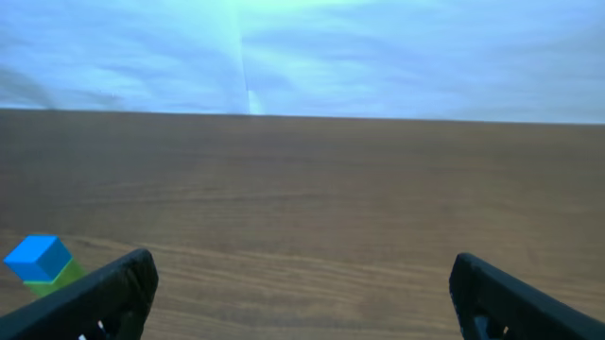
How far are the pincers' tips from the small blue cube? Reply in plain English.
Answer:
It's 25.3 centimetres.
